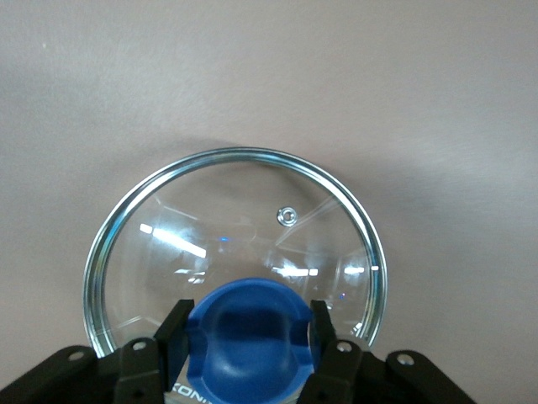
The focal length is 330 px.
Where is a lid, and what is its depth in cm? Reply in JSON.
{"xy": [223, 216], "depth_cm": 21.6}
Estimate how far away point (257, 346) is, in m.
0.145
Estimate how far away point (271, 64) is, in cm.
21.0
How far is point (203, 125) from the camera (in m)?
0.216
